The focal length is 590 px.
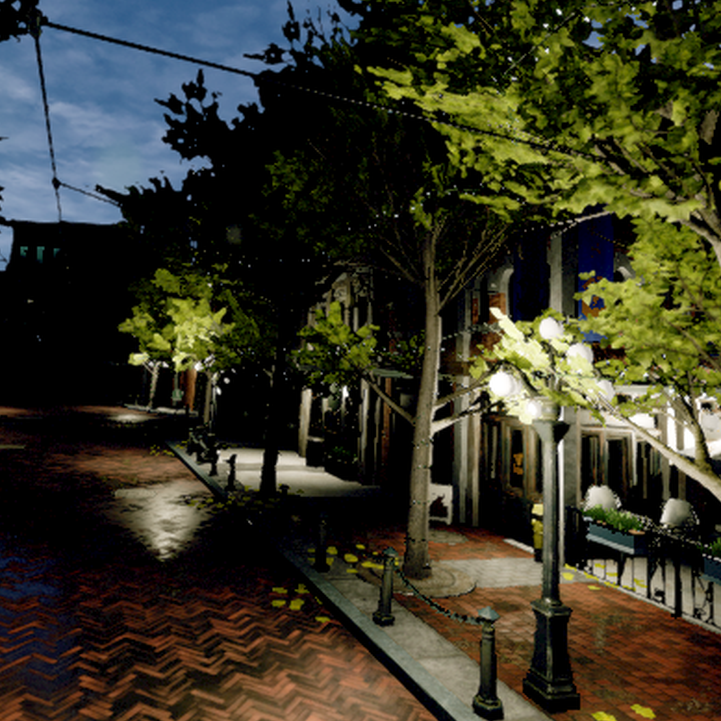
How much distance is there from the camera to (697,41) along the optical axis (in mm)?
3607

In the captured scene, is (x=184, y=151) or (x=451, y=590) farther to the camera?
(x=184, y=151)

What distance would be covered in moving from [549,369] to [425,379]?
410 centimetres

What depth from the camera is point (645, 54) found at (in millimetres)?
4166

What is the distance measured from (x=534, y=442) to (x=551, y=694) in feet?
21.8

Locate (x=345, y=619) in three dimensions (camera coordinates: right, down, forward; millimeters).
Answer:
(-239, 3149, 8012)

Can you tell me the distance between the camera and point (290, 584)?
9.31 m

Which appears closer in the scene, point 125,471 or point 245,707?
point 245,707

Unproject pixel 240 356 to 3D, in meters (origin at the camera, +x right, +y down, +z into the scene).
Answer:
(-2.78, -0.17, 13.44)

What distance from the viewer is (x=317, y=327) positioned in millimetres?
9288

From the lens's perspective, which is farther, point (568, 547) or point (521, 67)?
point (568, 547)

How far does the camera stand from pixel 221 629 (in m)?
7.52

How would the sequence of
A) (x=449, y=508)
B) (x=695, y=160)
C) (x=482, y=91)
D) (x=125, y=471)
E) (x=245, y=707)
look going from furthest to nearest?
(x=125, y=471) → (x=449, y=508) → (x=245, y=707) → (x=482, y=91) → (x=695, y=160)

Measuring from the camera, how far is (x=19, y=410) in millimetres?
32172

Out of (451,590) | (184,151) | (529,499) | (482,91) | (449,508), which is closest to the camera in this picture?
(482,91)

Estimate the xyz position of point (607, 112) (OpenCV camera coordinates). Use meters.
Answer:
(1.65, -1.70, 3.97)

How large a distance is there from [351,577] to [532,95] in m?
7.56

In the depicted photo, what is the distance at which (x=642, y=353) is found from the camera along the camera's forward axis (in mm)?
5661

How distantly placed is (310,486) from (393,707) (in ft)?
34.3

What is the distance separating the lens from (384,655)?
710 centimetres

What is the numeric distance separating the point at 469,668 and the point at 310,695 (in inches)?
69.6

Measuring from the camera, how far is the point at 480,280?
14.1 m

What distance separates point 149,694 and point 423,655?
2920mm
